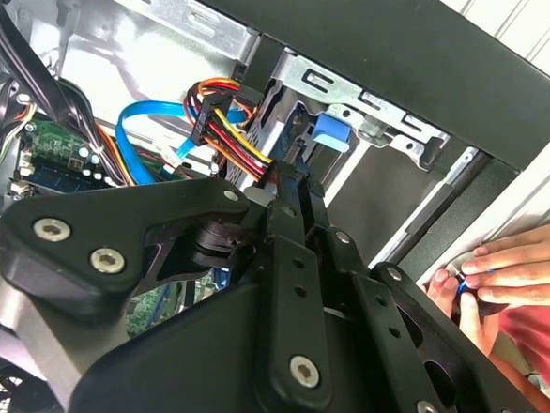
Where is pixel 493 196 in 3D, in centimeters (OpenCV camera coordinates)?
(10.2, -0.5, 17.5)

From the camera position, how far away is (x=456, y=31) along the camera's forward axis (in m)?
0.133

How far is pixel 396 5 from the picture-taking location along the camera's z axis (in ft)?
0.413

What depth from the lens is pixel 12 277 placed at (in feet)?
0.211

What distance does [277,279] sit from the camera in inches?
3.22

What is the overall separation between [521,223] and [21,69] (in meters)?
0.486

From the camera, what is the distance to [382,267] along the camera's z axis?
0.123 metres

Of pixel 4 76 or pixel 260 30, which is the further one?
pixel 4 76

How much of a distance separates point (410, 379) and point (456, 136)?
0.116 metres

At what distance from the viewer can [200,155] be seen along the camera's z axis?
13.13 inches

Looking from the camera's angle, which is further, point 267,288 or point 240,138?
point 240,138

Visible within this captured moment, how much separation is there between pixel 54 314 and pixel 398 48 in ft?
0.434

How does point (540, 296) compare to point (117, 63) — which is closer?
point (117, 63)

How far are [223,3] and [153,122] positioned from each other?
0.213m

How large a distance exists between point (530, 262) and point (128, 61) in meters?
0.433

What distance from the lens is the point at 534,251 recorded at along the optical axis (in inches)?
15.48

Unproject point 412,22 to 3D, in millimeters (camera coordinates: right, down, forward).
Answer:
(48, -64, 129)

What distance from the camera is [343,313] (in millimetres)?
95

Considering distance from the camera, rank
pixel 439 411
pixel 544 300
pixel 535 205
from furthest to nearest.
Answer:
pixel 535 205 > pixel 544 300 > pixel 439 411

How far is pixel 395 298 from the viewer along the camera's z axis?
0.369 feet

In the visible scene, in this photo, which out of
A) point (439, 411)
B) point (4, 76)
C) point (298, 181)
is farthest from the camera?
point (4, 76)

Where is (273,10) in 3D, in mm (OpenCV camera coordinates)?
(0, -65, 123)

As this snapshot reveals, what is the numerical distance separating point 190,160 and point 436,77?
23.6cm
